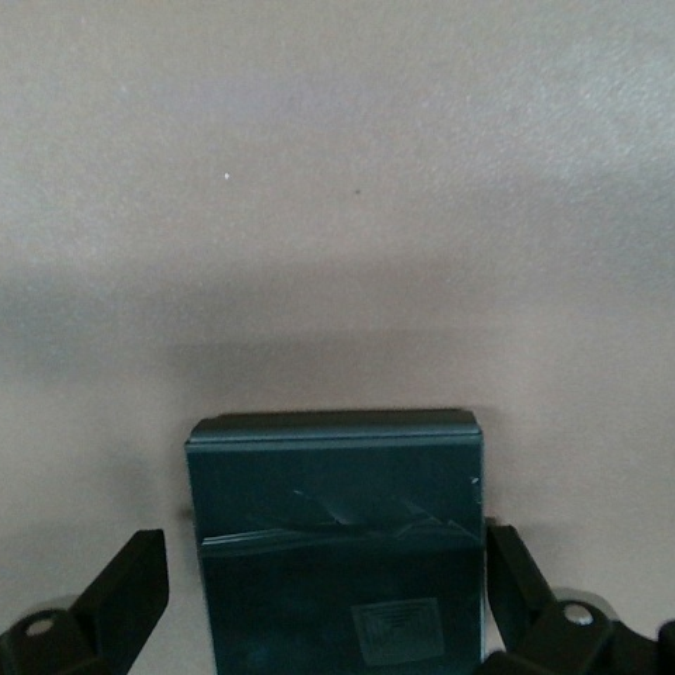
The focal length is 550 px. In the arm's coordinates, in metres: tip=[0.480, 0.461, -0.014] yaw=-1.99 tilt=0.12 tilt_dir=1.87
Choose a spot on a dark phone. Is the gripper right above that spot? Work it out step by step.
Dark phone: at (339, 542)
Spot straight below the gripper: (327, 537)
Error right in the image ≈ 0.007 m
Error up in the image ≈ 0.018 m
Image right, in the arm's axes = (cos(yaw), sin(yaw)) = (cos(-1.99), sin(-1.99)) = (-0.407, -0.913)
Image up, in the arm's axes = (-sin(yaw), cos(yaw)) = (0.913, -0.407)
Move = error right · image right + error up · image up = 0.007 · (-0.407, -0.913) + 0.018 · (0.913, -0.407) = (0.014, -0.014) m
Goal = tip + move = (0.480, 0.461) + (0.014, -0.014) = (0.494, 0.447) m
Distance to move = √(0.014² + (-0.014)²) = 0.01980 m
Lined up (within 0.02 m)? 0.01980 < 0.02, so yes
